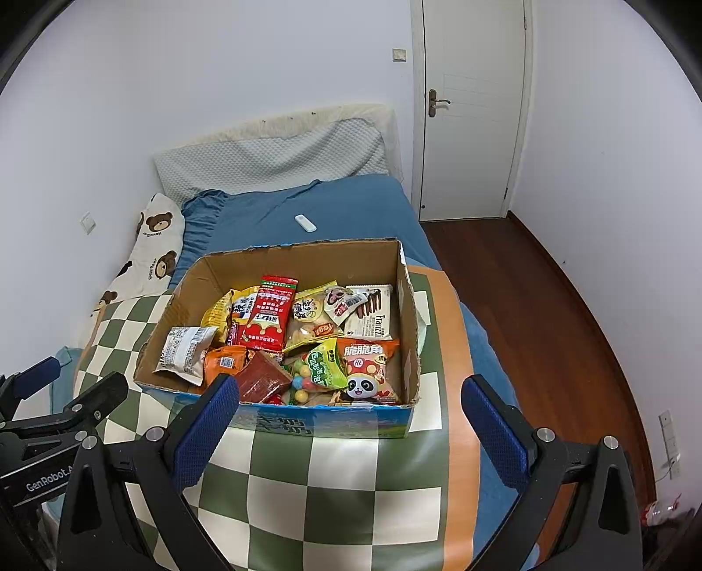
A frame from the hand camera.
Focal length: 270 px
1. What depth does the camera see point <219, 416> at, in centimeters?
Roughly 9.0 centimeters from the viewpoint.
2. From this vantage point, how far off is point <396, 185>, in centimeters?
It's about 142.7 centimeters away.
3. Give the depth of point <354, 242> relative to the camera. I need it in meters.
0.385 meters, roughly.
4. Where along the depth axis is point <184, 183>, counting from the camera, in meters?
I'd say 1.411 meters.
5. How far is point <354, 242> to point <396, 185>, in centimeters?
120.9 centimeters
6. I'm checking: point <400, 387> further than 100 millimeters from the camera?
yes
